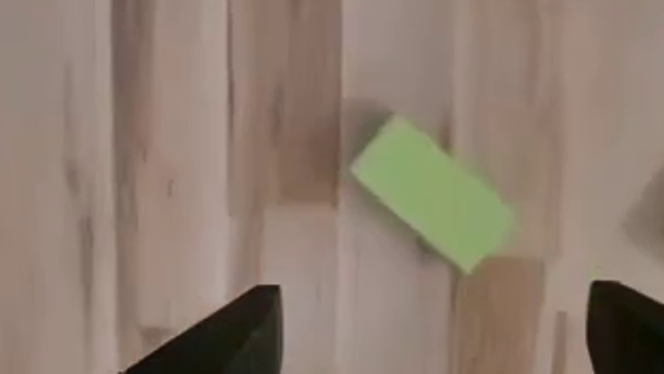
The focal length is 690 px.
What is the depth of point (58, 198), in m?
0.270
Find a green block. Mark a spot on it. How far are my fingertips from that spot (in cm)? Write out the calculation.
Where the fingertips would meet: pixel (445, 310), depth ≈ 10.9 cm
Green block: pixel (429, 192), depth ≈ 26.0 cm
Ahead = object depth - fingertip depth = 26.0 - 10.9 = 15.1 cm
Right of the fingertips ≈ 0.9 cm
Down from the fingertips ≈ -1.9 cm
Total distance = sqrt(ahead^2 + right^2 + down^2) = sqrt(15.1^2 + 0.9^2 + (-1.9)^2) = 15.2 cm
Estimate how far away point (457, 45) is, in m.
0.269
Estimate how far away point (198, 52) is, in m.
0.266
